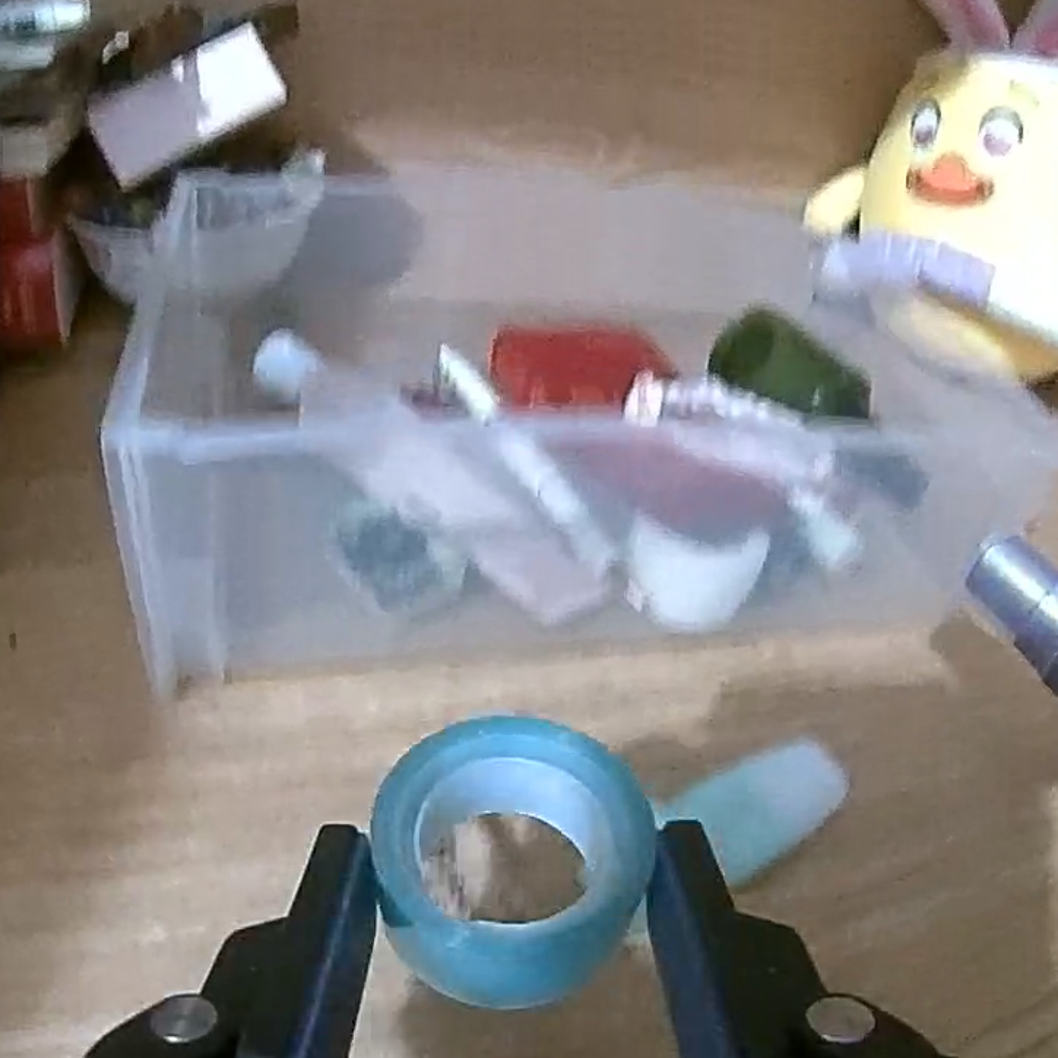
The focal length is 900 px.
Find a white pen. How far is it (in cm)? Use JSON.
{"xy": [542, 480], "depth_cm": 19.4}
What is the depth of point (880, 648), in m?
0.265
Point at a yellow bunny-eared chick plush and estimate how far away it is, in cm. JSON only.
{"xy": [1006, 157], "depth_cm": 33.0}
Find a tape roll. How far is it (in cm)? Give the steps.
Position in the image: (510, 763)
Edge pixels: (513, 716), (513, 1007)
Apparent size = 1007 - 716 = 291 px
Physical size ≈ 4.1 cm
Depth = focal length × physical size / apparent size = 900 × 4.1 / 291 = 12.7 cm
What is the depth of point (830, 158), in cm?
44.5
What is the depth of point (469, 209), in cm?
29.5
